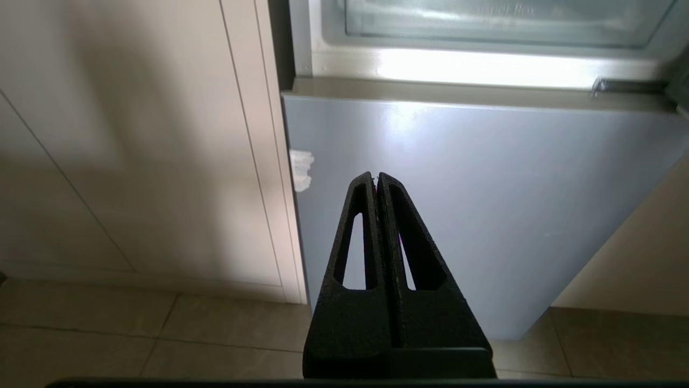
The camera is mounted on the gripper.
Prompt: Under 52 centimetres from the camera, the point at (512,352)?
(a) No
(b) Yes
Response: (a) No

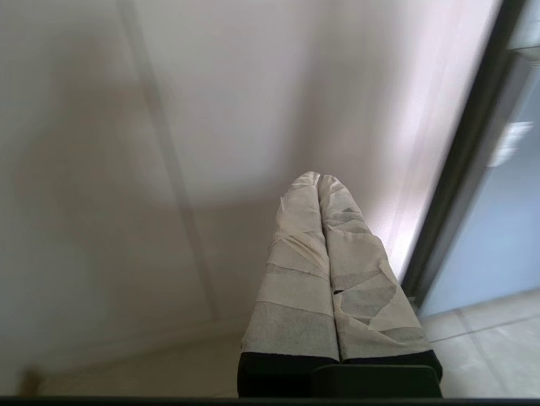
Prompt: Under 50 centimetres from the camera, the point at (137,180)?
(a) No
(b) Yes
Response: (a) No

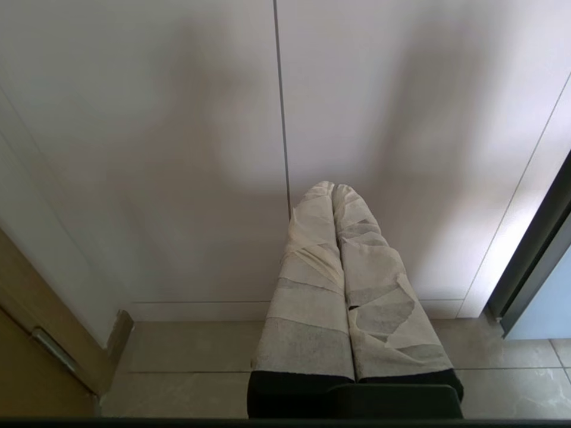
Prompt: Under 200 centimetres from the camera, the point at (493,373)?
(a) Yes
(b) No
Response: (a) Yes

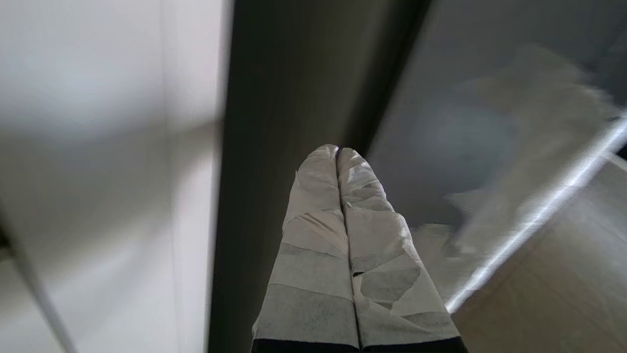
Prompt: Under 300 centimetres from the camera, the point at (567,226)?
(a) No
(b) Yes
Response: (b) Yes

